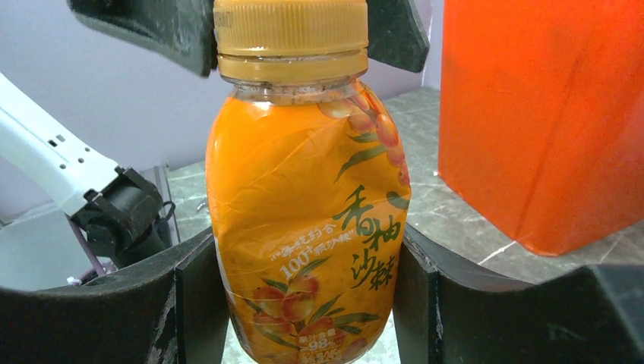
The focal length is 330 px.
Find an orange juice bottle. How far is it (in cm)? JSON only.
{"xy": [307, 174], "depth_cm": 7.9}
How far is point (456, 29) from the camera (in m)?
0.395
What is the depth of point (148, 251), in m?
0.431
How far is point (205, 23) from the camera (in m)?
0.083
